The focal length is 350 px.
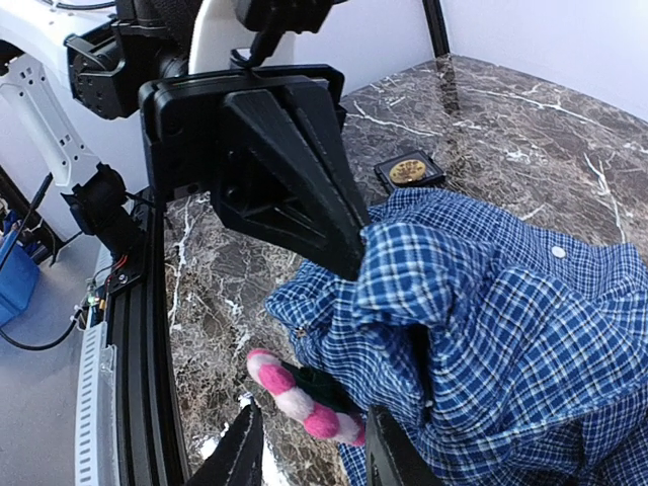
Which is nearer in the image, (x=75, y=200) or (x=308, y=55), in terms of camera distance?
(x=75, y=200)

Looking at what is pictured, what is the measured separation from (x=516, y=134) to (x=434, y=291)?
1.395ft

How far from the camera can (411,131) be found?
1.583 ft

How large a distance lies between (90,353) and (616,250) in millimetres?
583

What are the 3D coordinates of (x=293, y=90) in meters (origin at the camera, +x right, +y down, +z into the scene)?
(-0.009, -0.063, 0.132)

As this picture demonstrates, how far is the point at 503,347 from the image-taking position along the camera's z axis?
0.091 metres

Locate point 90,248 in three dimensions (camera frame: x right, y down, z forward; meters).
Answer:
(-0.434, 0.009, 0.576)

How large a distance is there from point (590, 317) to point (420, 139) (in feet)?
1.378

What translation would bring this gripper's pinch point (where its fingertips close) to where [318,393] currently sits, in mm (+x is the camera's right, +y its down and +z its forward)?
(1, 11, 44)

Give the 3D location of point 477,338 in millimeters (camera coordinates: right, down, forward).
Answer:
(49, 28, 93)

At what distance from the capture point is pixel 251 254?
40.3 centimetres

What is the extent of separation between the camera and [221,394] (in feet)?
0.925

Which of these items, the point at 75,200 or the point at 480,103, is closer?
the point at 75,200

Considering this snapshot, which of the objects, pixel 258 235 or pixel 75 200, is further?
pixel 75 200

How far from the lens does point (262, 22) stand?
10.3 centimetres

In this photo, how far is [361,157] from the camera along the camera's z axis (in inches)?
18.62

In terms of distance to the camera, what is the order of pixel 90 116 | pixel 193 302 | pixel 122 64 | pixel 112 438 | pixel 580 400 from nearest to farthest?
1. pixel 580 400
2. pixel 122 64
3. pixel 112 438
4. pixel 193 302
5. pixel 90 116

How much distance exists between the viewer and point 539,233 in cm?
25.3

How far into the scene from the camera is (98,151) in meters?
0.576

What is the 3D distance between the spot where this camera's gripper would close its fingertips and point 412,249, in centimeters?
5.7

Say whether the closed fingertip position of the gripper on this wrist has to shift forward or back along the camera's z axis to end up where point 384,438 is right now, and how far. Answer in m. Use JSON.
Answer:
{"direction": "back", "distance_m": 0.021}

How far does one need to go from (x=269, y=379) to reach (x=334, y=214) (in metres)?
0.073

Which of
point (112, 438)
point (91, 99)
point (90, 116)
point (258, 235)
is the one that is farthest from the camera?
point (90, 116)

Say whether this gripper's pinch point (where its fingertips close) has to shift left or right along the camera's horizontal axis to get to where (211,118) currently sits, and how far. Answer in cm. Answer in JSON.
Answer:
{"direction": "left", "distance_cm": 4.1}

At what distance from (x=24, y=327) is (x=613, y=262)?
84.3 cm

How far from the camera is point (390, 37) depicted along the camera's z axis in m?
0.650

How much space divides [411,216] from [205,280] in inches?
9.93
